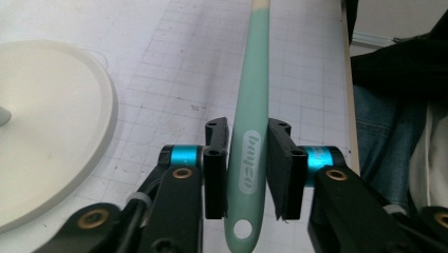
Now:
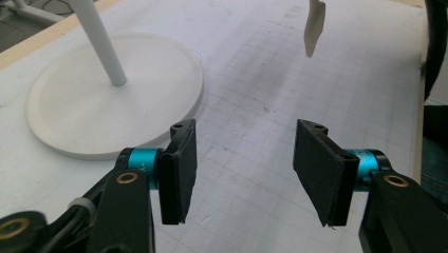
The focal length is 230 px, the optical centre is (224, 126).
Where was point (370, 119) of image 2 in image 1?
[303, 90]
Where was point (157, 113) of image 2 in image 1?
[64, 149]
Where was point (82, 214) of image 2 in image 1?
on the gripper
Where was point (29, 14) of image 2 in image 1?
out of view
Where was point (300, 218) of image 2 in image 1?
hidden
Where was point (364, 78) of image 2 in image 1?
[290, 44]
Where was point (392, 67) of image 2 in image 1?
[316, 25]
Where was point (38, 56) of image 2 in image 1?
out of view
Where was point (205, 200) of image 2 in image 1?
hidden
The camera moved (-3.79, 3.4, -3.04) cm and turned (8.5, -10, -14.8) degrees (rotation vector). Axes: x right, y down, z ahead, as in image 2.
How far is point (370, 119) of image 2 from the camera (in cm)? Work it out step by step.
Match in image 1: (303, 90)
Lens distortion: small
Corrected for the turn = (303, 90) rotated by (-8.5, 10, 14.8) degrees = (353, 151)
Disparity in y = 151 - 119 = 32 px
Pixels from centre = 151 - 126 = 25 px
Depth = (focal length * move down - pixels from centre * move ahead) / disparity = (230 * 3.4 - 25 * (-3.04)) / 32 = (782 - (-76)) / 32 = 858 / 32 = 26.8 cm
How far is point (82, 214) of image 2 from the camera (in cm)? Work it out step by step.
Match in image 1: it moves with the camera, so can't triangulate
Estimated depth ≈ 6.5 cm
